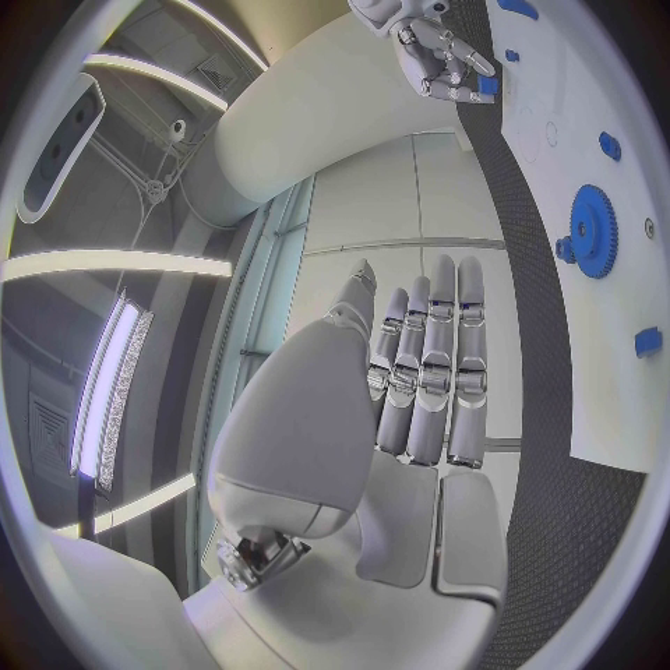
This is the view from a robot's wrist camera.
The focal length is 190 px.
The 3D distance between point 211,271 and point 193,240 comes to 0.46 m.
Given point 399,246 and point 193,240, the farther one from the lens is point 193,240.
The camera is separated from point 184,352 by 1.47 m.
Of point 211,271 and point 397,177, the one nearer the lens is point 397,177.
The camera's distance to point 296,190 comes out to 2.20 m.
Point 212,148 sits 0.92 m from the camera.
